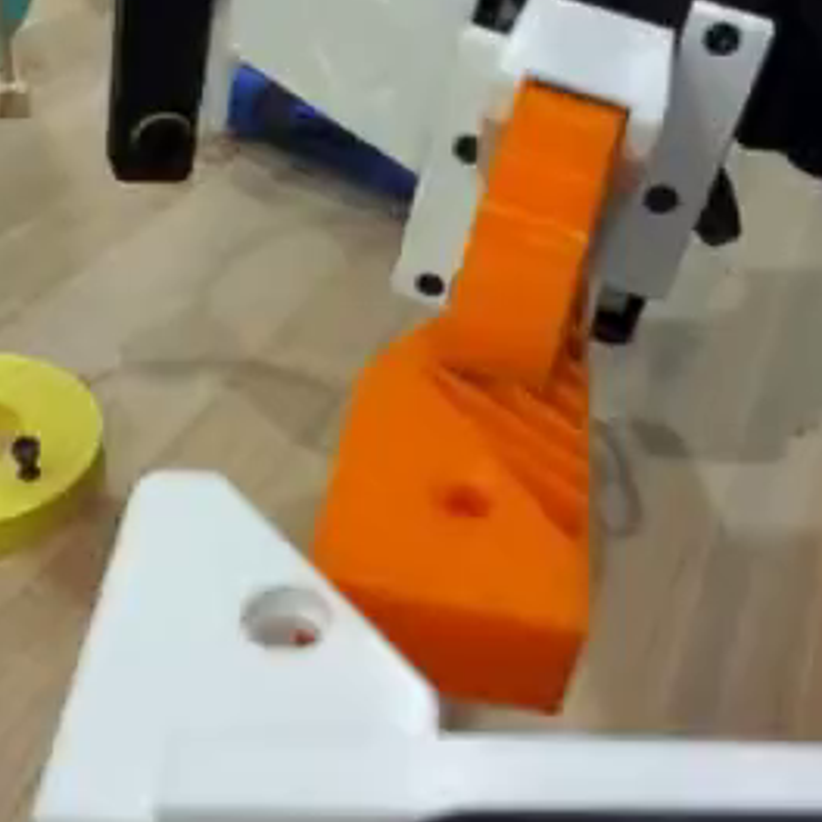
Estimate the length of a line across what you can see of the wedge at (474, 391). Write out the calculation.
Actual size: about 3.8 cm
Edges: (356, 383), (585, 400)
Size in the image = sqrt((585 - 356)^2 + (400 - 383)^2) = 230 px
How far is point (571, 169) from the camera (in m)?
0.190
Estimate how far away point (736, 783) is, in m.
0.104
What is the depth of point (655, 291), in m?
0.276
